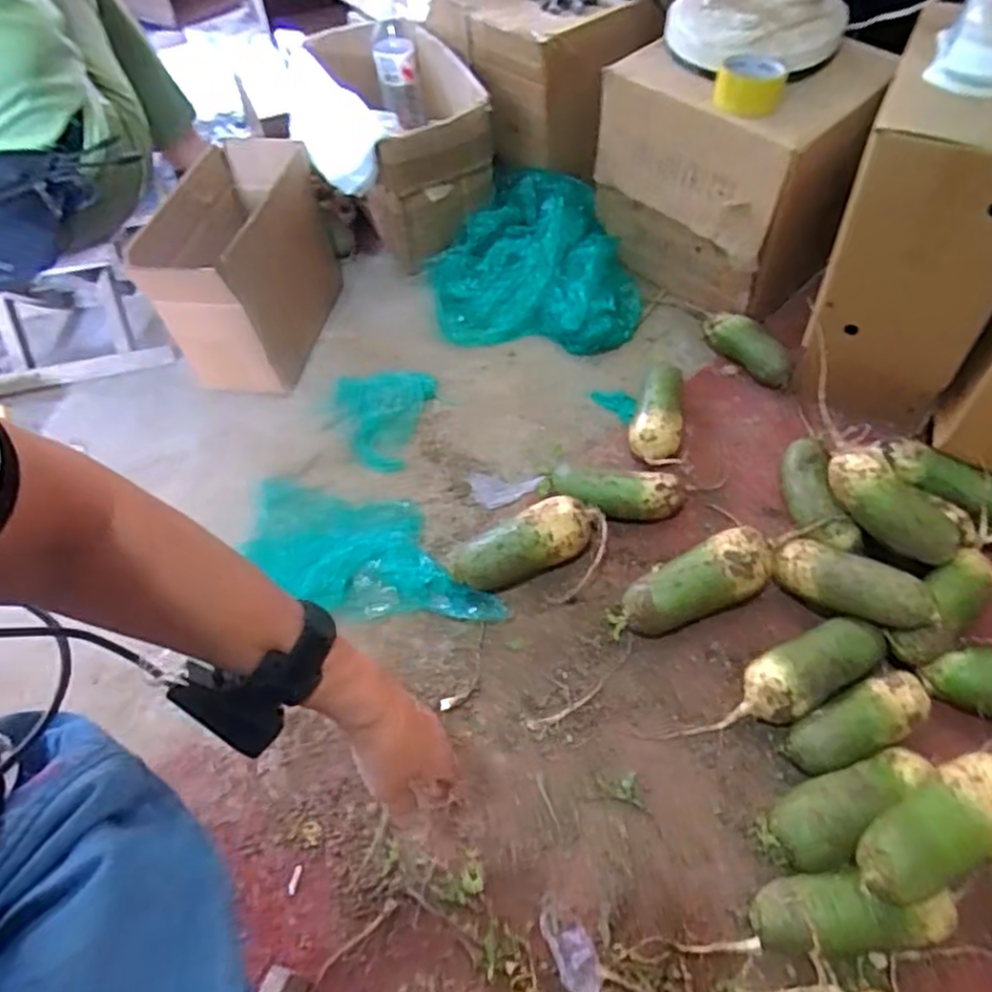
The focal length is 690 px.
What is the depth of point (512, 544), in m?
0.792
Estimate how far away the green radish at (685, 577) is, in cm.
78.3
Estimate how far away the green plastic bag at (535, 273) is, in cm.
109.9
